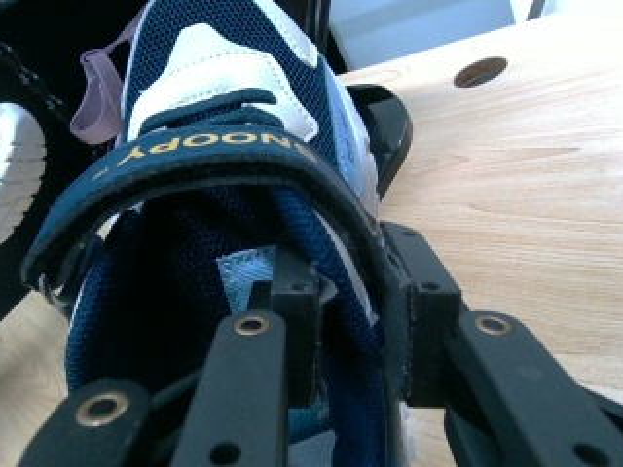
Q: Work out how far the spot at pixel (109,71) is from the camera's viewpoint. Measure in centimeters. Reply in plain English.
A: Roughly 34.4 cm from the viewpoint.
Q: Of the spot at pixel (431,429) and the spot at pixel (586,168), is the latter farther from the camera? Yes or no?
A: yes
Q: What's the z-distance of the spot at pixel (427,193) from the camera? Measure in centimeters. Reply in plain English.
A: Somewhere near 31.8 cm.
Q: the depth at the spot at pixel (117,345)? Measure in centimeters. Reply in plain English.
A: The depth is 9.5 cm.
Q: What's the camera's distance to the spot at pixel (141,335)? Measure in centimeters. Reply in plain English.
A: About 10.4 cm.
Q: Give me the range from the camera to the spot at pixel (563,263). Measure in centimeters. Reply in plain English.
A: Approximately 22.3 cm.
